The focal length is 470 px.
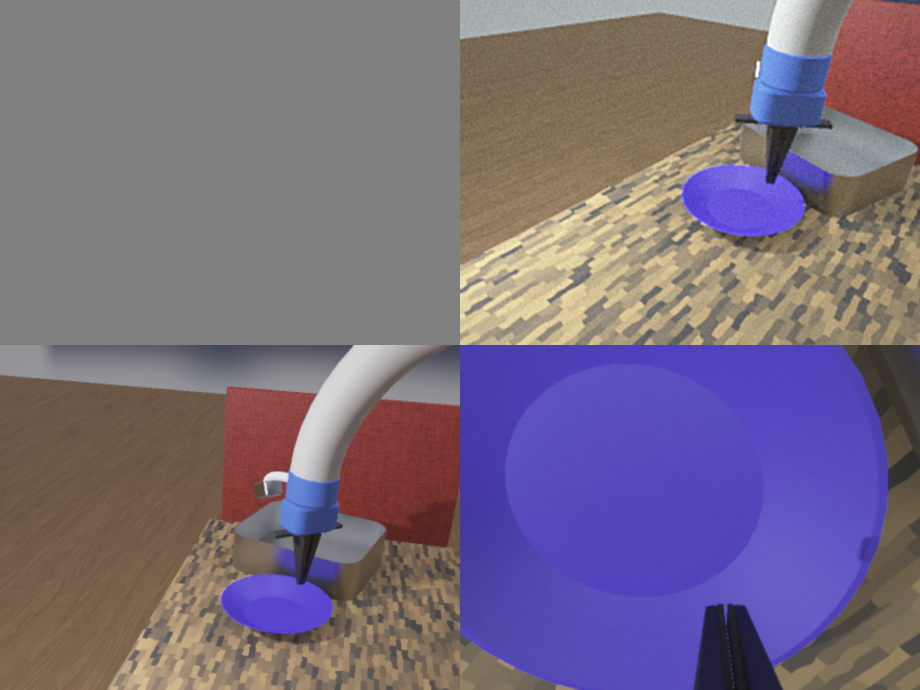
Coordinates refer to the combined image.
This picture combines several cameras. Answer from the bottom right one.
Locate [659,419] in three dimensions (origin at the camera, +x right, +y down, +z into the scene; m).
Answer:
(-0.011, -0.034, 0.163)

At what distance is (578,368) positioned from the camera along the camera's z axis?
6.08 inches

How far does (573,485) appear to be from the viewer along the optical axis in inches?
6.95

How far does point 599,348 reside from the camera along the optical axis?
0.149 meters

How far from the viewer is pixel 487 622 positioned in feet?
0.619

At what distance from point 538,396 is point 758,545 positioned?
0.098 metres

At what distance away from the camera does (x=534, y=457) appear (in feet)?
0.562

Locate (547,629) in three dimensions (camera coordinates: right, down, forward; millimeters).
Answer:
(-60, 47, 197)

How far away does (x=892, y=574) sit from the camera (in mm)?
198

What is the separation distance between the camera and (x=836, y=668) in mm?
225

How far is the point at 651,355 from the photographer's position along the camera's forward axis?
0.495ft

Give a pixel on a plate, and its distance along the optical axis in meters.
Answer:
(623,462), 0.172 meters

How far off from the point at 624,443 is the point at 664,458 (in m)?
0.015
